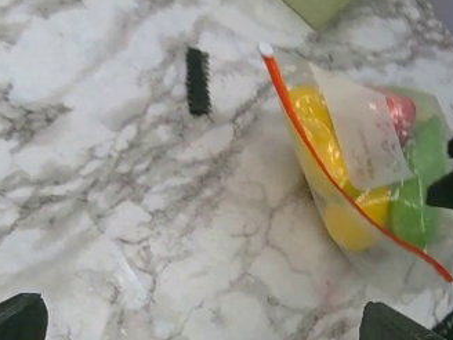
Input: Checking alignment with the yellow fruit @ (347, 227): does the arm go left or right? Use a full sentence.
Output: Compared with the jaws, the yellow fruit @ (347, 227) is off to the right.
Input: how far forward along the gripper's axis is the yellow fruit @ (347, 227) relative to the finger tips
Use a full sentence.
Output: Counting only the direction the gripper points, the yellow fruit @ (347, 227) is ahead of the jaw tips by 26.1cm.
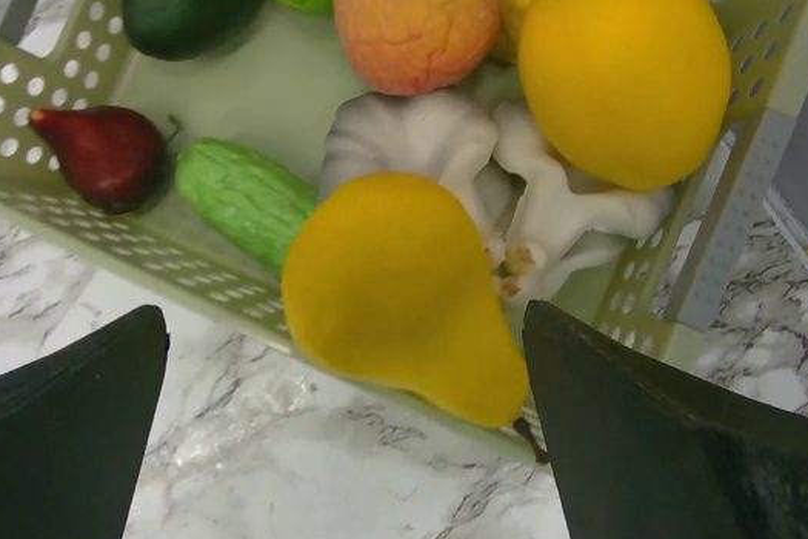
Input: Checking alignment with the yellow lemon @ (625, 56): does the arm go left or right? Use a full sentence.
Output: Compared with the jaws, the yellow lemon @ (625, 56) is off to the right.
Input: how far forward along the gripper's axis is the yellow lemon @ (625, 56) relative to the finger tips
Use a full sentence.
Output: Counting only the direction the gripper points, the yellow lemon @ (625, 56) is ahead of the jaw tips by 8.3cm.
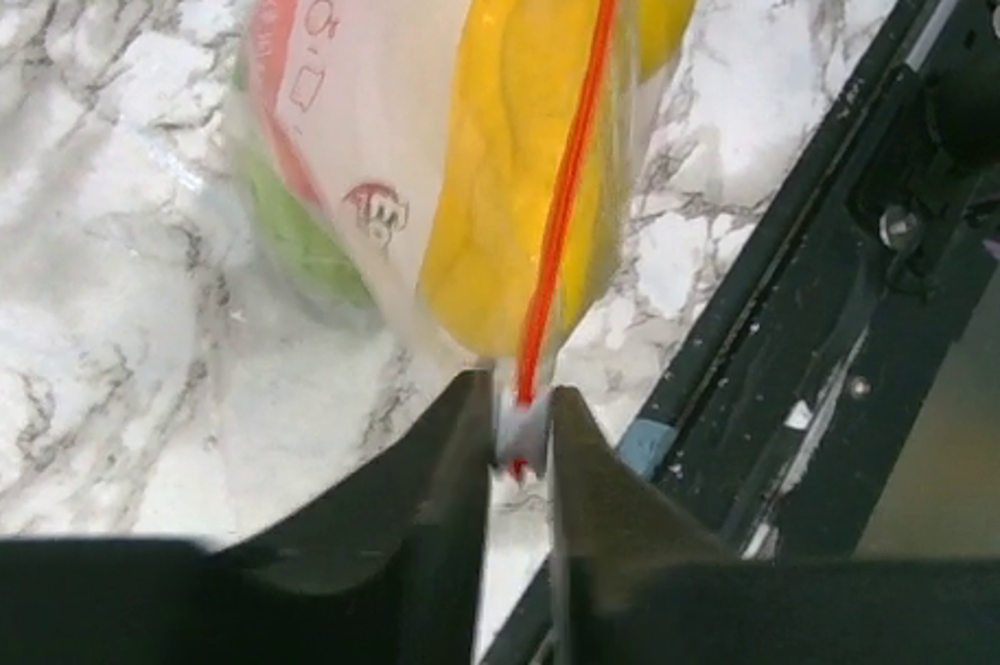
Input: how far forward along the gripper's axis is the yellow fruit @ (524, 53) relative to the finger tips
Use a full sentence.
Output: Counting only the direction the gripper points, the yellow fruit @ (524, 53) is ahead of the jaw tips by 7.0cm.
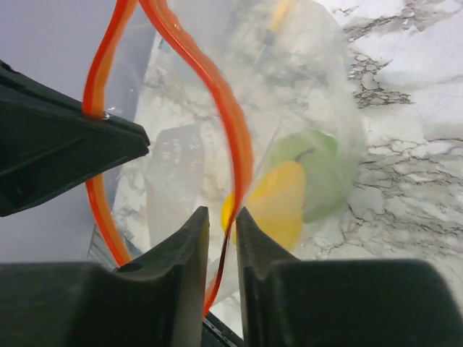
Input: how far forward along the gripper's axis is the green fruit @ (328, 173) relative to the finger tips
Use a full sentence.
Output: Counting only the direction the gripper points, the green fruit @ (328, 173) is ahead of the jaw tips by 15.0cm.
